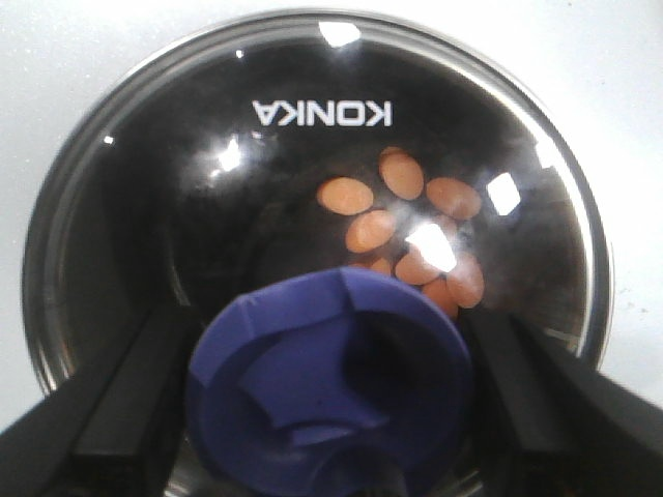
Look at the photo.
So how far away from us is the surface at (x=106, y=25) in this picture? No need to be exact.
0.23 m
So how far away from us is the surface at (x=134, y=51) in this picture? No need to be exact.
0.23 m
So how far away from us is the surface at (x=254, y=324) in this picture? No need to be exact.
0.07 m
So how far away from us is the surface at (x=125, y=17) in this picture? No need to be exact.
0.23 m
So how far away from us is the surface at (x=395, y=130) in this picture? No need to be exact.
0.14 m
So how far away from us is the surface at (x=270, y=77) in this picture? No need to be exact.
0.13 m
